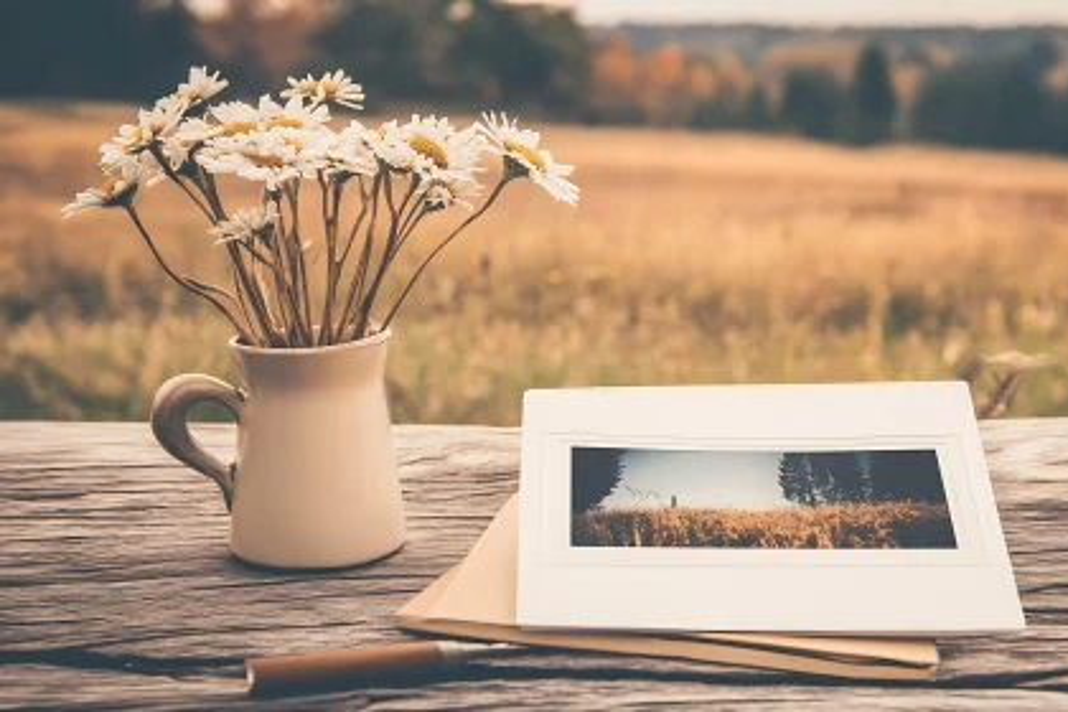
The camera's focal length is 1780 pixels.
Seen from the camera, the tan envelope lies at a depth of 62 centimetres.
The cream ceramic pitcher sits 65 centimetres from the camera.
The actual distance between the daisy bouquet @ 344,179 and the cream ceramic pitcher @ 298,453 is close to 10 centimetres.
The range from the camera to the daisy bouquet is 64 centimetres.
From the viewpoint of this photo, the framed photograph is 67 centimetres away.
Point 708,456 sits 69 centimetres from the camera.
